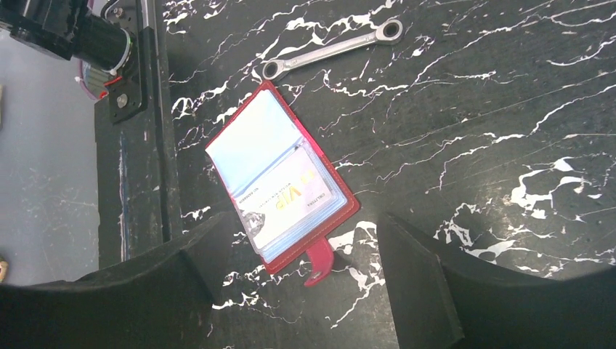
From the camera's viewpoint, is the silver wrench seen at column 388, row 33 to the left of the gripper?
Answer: no
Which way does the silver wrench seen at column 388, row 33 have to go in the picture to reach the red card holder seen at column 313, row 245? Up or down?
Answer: down
